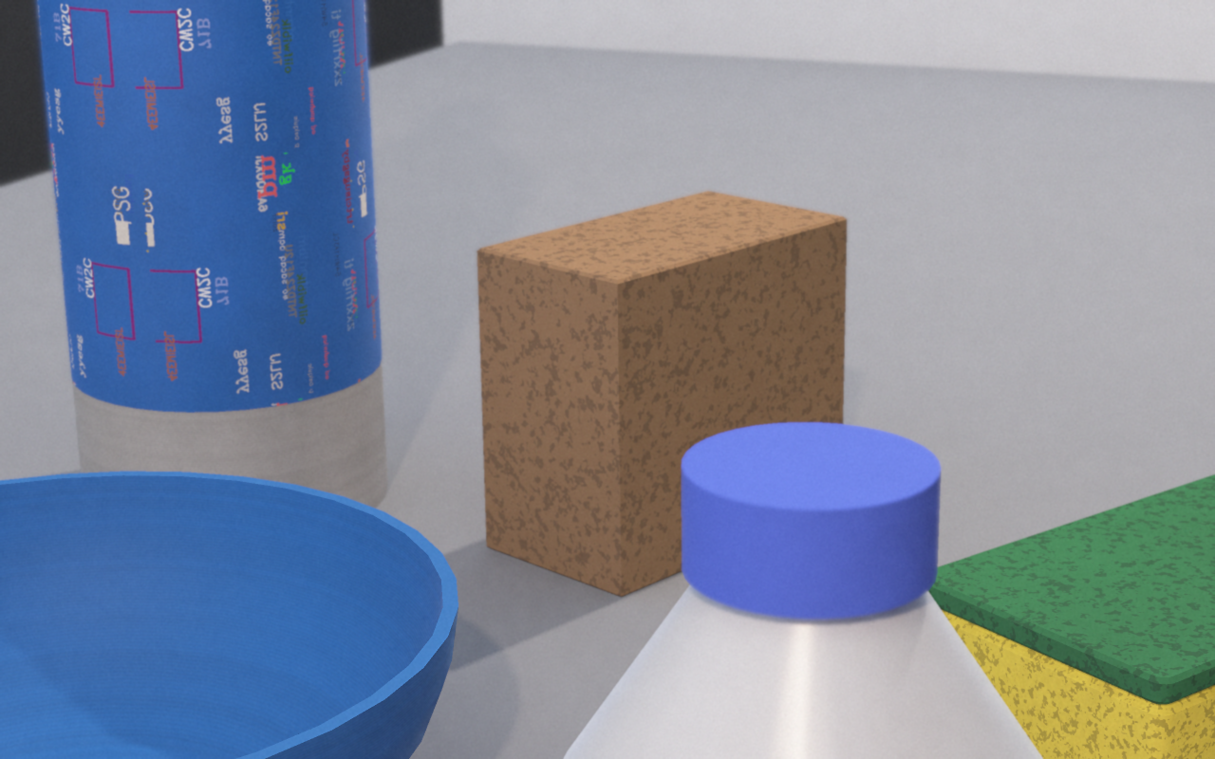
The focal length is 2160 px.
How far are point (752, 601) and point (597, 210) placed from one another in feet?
2.439

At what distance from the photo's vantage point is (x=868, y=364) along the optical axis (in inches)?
29.47

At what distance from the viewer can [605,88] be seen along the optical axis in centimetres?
128.0

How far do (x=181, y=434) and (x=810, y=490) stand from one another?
0.367 meters

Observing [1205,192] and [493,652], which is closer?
[493,652]

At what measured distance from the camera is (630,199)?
39.29 inches

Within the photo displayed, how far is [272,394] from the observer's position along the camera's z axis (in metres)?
0.584

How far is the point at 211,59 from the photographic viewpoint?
0.553m

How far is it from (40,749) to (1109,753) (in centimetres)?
22.8

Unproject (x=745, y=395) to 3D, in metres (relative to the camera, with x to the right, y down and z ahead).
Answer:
(0.037, 0.004, 0.577)

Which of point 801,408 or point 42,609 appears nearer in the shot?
point 42,609

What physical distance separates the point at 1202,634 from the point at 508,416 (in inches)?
7.74

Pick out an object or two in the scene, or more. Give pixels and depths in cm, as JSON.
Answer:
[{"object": "box", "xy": [645, 369], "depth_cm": 54.6}]

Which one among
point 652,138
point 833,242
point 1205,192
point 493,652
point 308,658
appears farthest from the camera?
point 652,138

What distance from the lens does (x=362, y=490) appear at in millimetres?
613

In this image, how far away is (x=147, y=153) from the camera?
0.560 metres

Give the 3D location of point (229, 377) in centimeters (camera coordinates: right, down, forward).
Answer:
(-10.1, -0.1, 57.9)

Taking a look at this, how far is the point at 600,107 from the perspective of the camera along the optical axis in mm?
1222
